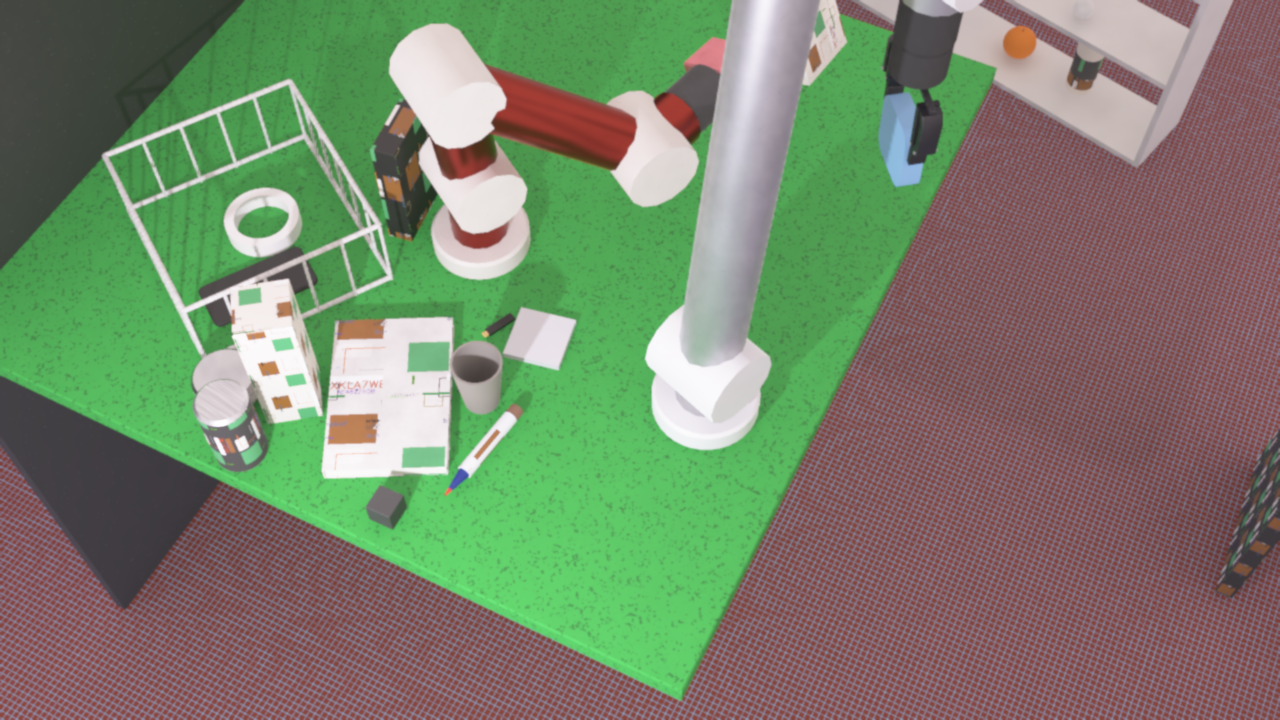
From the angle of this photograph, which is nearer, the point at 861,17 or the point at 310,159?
the point at 310,159

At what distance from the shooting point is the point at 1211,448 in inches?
113.55

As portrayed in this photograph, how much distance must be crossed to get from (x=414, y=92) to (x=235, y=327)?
345mm

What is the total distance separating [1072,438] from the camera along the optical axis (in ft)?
9.502

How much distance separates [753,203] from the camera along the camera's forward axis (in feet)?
5.081

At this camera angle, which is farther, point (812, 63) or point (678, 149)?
point (812, 63)

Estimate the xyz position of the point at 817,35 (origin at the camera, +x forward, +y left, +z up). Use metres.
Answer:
(2.060, -0.245, 0.448)

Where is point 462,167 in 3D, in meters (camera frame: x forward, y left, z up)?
(1.862, 0.222, 0.240)

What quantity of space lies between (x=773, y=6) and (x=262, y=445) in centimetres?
88.6

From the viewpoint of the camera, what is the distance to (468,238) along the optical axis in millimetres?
1992

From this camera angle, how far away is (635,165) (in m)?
1.864

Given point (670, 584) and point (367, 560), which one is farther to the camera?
point (367, 560)

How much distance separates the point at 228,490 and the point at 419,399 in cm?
108.0

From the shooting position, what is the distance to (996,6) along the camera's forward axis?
3.535 meters

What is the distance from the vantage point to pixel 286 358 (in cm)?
178.8

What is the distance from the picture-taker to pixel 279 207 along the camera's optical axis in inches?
82.28

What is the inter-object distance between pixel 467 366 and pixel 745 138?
1.886ft
